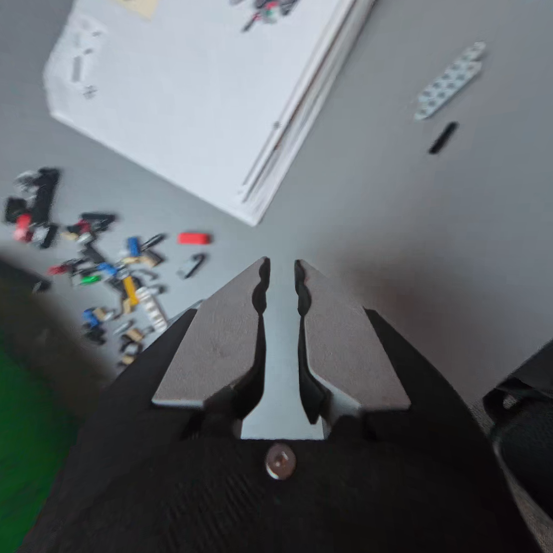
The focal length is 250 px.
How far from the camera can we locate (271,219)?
197 mm

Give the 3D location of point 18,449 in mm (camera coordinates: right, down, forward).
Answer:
(-178, 121, 178)

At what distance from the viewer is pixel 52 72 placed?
0.212 metres

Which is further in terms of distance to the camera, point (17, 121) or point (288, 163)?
point (17, 121)

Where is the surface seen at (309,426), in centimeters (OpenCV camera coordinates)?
(2.7, 12.2, 20.0)

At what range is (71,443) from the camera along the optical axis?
20.5cm

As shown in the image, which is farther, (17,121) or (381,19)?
(17,121)

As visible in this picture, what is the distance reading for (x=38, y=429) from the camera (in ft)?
0.639

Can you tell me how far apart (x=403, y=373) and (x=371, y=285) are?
12.7cm

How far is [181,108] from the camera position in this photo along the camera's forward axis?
0.200 metres

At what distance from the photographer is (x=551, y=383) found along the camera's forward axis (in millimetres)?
294

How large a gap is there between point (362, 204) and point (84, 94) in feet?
0.771

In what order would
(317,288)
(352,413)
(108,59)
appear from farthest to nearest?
(108,59) > (317,288) > (352,413)

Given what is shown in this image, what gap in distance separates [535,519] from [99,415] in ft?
4.565

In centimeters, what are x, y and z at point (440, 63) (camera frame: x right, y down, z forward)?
(11.4, -14.6, 17.6)

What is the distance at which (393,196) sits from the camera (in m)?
0.184

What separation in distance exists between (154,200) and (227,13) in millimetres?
144

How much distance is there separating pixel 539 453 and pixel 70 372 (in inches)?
15.45

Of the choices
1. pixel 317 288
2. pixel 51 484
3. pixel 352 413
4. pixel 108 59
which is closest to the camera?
pixel 352 413

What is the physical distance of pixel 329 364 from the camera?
0.238 feet

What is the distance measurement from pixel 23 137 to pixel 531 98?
38.4 centimetres

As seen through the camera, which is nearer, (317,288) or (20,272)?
(317,288)

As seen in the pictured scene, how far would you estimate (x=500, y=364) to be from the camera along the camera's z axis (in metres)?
0.178
